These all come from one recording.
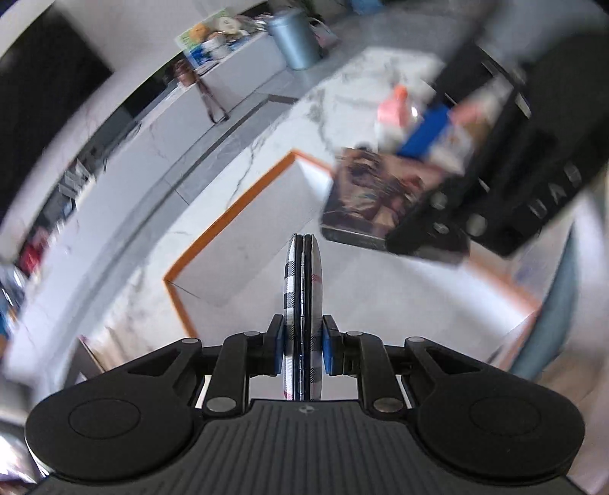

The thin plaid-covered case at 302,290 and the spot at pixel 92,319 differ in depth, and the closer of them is the thin plaid-covered case at 302,290.
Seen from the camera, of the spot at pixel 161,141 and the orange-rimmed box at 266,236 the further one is the spot at pixel 161,141.
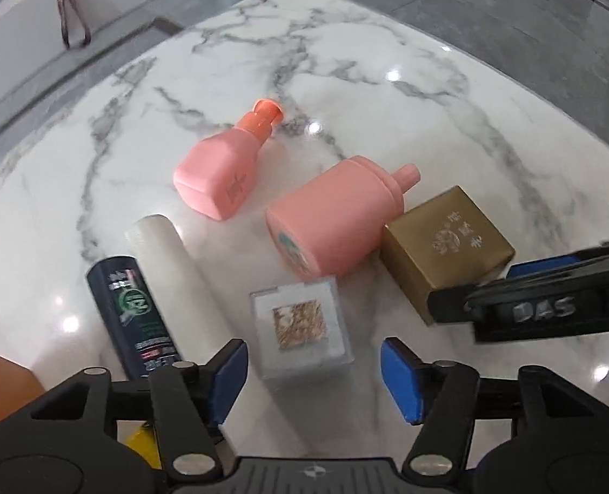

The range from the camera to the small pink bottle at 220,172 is 0.25 m.
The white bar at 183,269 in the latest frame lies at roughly 0.21 m from the camera.
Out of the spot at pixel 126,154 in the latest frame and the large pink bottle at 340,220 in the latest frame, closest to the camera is the large pink bottle at 340,220 in the latest frame.
